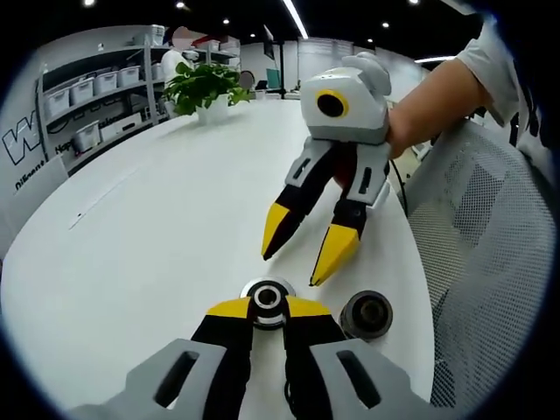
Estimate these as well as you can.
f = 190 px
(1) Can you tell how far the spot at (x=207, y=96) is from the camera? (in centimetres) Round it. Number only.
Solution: 59
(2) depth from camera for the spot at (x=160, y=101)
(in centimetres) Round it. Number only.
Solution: 195
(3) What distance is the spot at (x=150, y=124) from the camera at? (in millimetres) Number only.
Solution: 1836
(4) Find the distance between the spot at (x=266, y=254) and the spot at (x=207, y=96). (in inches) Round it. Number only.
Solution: 28
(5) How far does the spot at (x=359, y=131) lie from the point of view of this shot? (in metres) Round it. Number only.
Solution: 0.13
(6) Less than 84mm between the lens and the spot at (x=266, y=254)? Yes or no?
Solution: no
